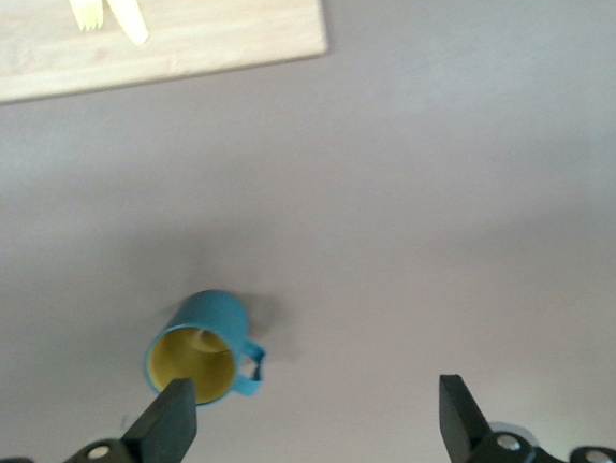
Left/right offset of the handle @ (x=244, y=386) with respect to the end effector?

left by 8.9cm

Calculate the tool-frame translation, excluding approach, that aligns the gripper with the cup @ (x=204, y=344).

left by 14.3cm; down by 9.7cm

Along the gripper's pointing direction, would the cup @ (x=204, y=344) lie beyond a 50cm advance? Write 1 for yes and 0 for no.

0

